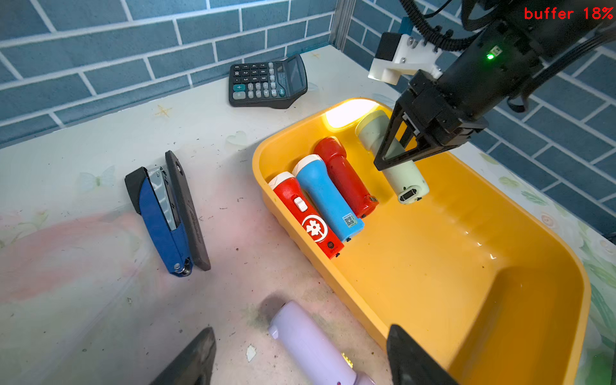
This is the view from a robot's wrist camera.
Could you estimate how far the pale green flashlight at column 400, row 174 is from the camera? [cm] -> 27.8
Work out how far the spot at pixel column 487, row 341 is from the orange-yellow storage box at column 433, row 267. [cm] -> 8.8
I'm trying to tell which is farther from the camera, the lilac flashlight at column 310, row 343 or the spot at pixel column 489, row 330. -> spot at pixel column 489, row 330
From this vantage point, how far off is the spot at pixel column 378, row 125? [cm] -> 29.7
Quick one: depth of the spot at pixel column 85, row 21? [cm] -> 28.3
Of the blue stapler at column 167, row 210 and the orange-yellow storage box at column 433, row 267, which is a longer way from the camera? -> orange-yellow storage box
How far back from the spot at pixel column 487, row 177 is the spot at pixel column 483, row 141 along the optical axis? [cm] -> 7.3
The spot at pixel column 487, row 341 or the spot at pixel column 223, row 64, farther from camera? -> spot at pixel column 223, row 64
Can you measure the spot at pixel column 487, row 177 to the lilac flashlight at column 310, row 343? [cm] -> 43.1
